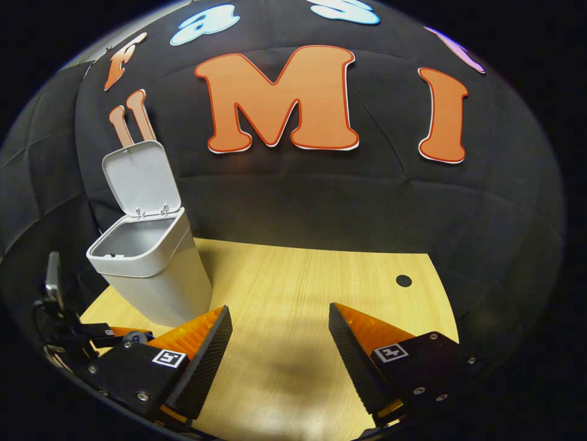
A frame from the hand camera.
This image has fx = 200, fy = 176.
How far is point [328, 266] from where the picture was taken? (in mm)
Roughly 615 millimeters.
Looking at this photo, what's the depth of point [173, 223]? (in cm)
Roughly 33 centimeters.
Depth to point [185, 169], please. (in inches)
Roughly 19 inches.
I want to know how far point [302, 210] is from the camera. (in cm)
Roughly 55 centimeters.
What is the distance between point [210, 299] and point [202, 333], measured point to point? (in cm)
Roughly 47 centimeters.
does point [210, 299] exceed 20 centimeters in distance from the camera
Yes.
